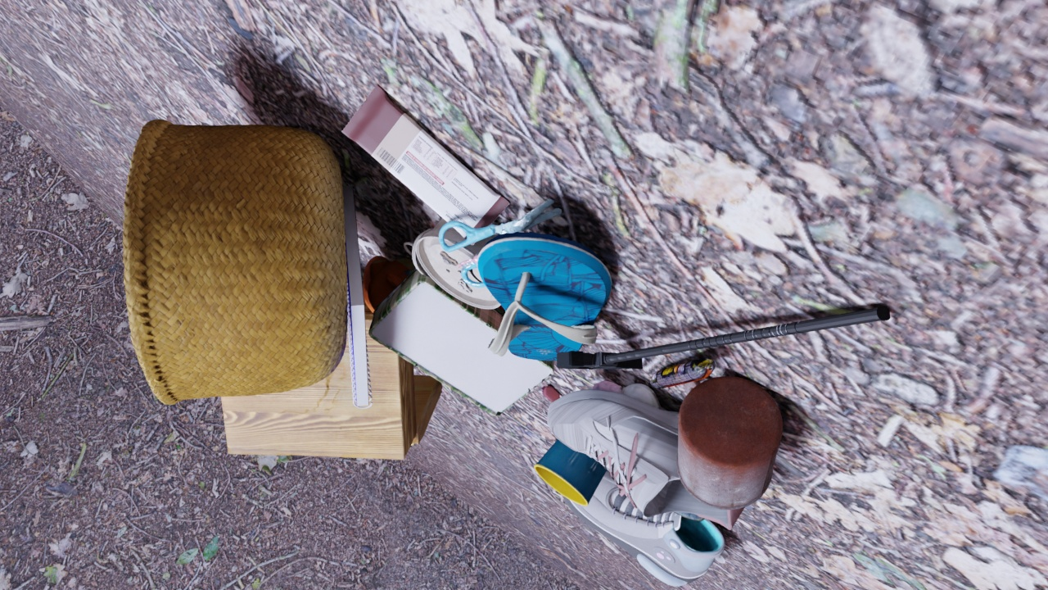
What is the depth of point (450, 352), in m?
0.86
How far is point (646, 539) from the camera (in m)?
1.05
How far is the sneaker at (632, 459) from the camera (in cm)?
78.6
